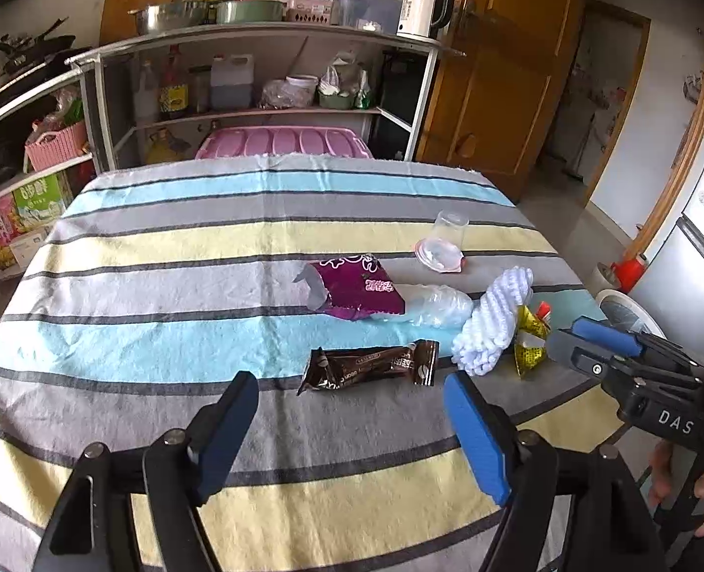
1. Is the crumpled yellow wrapper at column 530, row 344 nearer to the camera than the wooden door at column 503, row 76, or the other way round?
crumpled yellow wrapper
2. For the spot at pixel column 354, row 364 and the spot at pixel column 279, row 460, whose distance to the camera is larger?
spot at pixel column 354, row 364
3. Let me know the depth of the striped tablecloth at column 154, row 300. Use cm. A rough figure will do.
18
4. What is the distance between the camera and the spot at pixel column 180, row 135 in cm? A rough figure will do.
94
5. I want to know how far the purple wrapper at column 354, row 287 is from the camera. Use cm. A rough figure will do.
17
6. Calculate the distance from the spot at pixel column 180, row 135 to the brown wrapper at column 368, row 367. Use cm. A rough figure will do.
120
